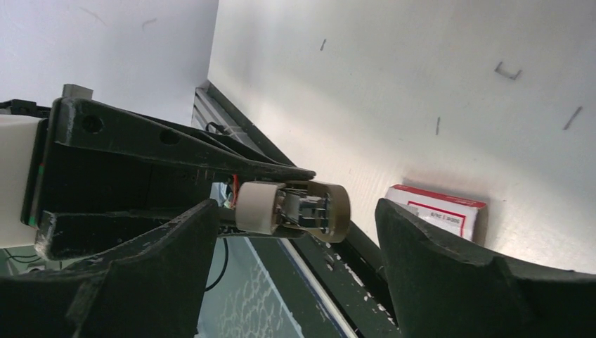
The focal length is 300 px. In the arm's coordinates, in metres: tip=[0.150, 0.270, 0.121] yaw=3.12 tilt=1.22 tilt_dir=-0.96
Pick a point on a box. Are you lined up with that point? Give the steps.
Box: at (450, 211)
Where the gripper would land, going straight down: (428, 191)
Offset right in the picture: about 0.018 m
Offset up in the picture: about -0.010 m
Picture right, in the arm's axes = (cos(yaw), sin(yaw)) = (cos(3.12), sin(3.12)) = (-1.000, 0.022)
Picture up, in the arm's axes = (-sin(yaw), cos(yaw)) = (-0.022, -1.000)
Move = offset right * picture right + offset up * picture up = 0.018 * (-1.000, 0.022) + (-0.010) * (-0.022, -1.000) = (-0.018, 0.010) m
Target = tip + move = (0.150, 0.270) + (-0.018, 0.010) = (0.132, 0.280) m
Length of the move = sqrt((-0.018)^2 + 0.010^2) = 0.021 m
Lined up (within 0.02 m)? 0.021 >= 0.02, so no
